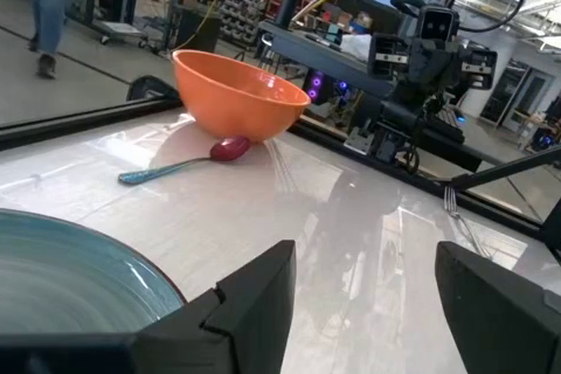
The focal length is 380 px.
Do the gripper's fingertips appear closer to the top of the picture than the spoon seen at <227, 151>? No
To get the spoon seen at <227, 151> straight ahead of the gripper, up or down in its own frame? down
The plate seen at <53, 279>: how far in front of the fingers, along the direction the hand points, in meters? 0.102
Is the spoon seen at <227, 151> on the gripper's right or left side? left
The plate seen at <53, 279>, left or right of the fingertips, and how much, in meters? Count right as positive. -0.184
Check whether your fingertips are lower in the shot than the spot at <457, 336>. No
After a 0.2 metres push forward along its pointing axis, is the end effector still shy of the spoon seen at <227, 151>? Yes
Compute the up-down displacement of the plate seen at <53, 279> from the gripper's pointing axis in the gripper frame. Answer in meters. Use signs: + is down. +0.075
